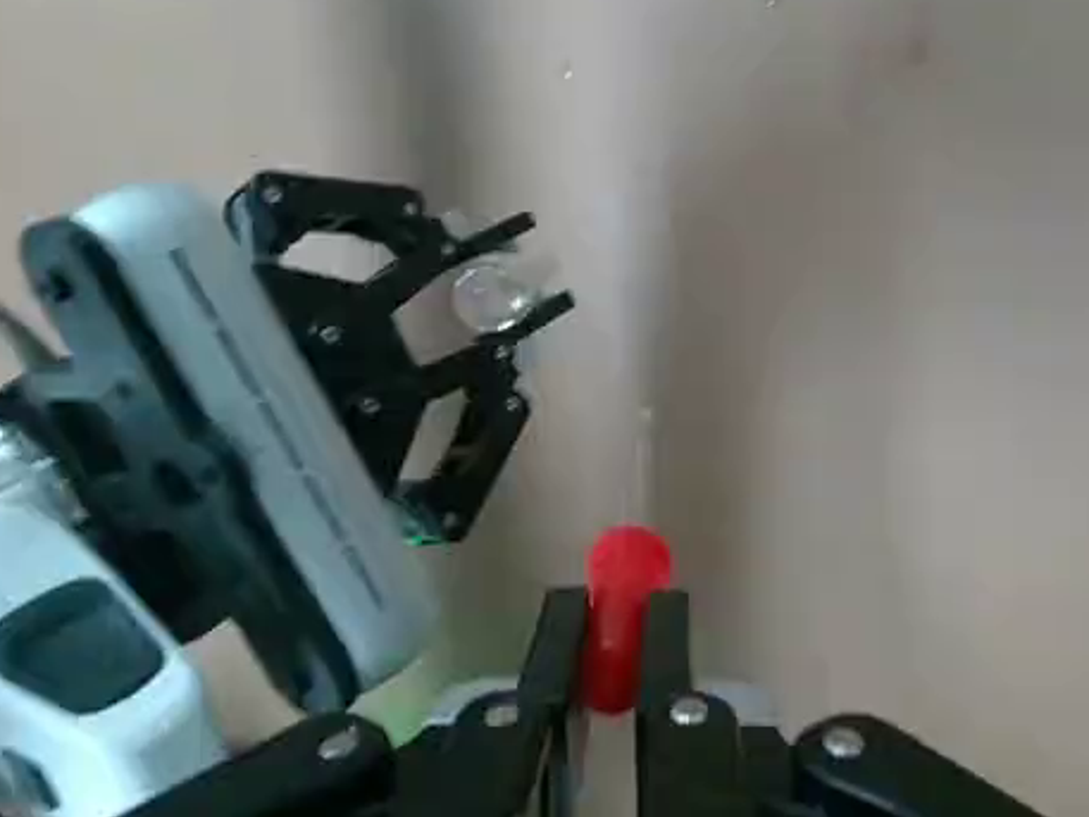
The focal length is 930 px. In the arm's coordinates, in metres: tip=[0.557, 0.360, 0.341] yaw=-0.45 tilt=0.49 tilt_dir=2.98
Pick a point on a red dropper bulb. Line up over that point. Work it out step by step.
Red dropper bulb: pixel (630, 568)
Going straight down, the gripper lands at: (977, 267)
Gap right in the picture ≈ 0.000 m
Gap up in the picture ≈ 0.011 m (measured in the arm's xy plane; from this camera angle, the point appears below the landing spot)
Picture right, in the arm's axes = (cos(yaw), sin(yaw)) = (cos(-0.45), sin(-0.45)) = (0.900, -0.435)
Picture up, in the arm's axes = (-sin(yaw), cos(yaw)) = (0.435, 0.900)
Move = gap right · picture right + gap up · picture up = 0.000 · (0.900, -0.435) + 0.011 · (0.435, 0.900) = (0.005, 0.010) m
New position = tip + move = (0.557, 0.360) + (0.005, 0.010) = (0.562, 0.370) m
Distance to move = √(0.005² + 0.010²) = 0.011 m
Already lined up (within 0.02 m)? 0.011 < 0.02, so yes
